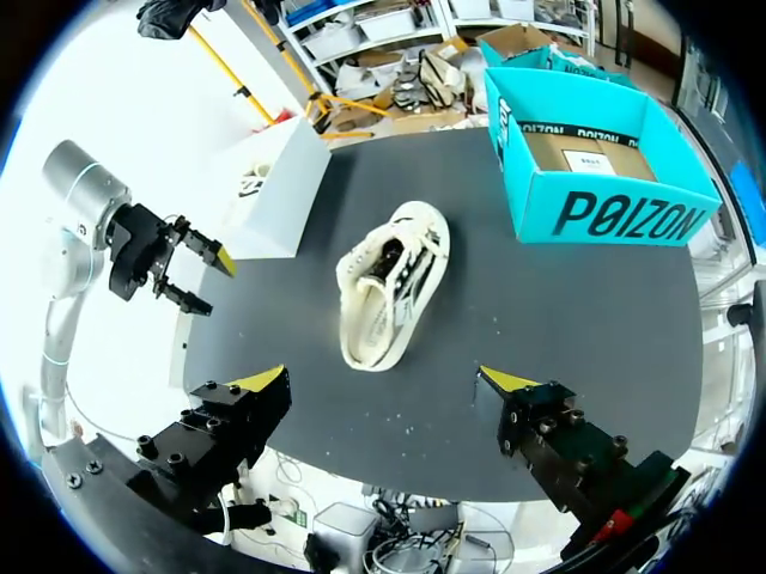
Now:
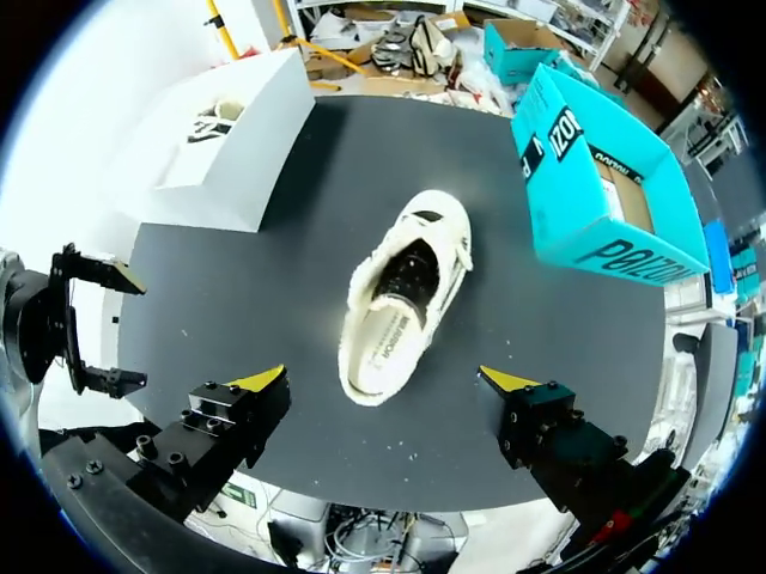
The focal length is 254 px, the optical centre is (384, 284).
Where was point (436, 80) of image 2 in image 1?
[456, 109]
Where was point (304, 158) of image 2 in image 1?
[326, 199]
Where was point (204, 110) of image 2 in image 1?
[246, 172]
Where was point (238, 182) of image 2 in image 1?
[274, 220]
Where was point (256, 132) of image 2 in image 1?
[282, 184]
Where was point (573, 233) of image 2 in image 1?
[526, 202]
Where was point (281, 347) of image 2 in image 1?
[310, 337]
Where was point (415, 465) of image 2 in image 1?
[413, 440]
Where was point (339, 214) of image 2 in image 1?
[351, 235]
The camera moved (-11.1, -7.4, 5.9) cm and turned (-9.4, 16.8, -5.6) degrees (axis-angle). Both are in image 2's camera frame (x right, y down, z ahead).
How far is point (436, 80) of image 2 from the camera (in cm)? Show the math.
Match in image 1: (456, 109)
Lens distortion: too large to triangulate
Estimated depth ≈ 121.6 cm
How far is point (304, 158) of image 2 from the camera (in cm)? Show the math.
Match in image 1: (326, 199)
Lens distortion: too large to triangulate
Estimated depth ≈ 36.1 cm
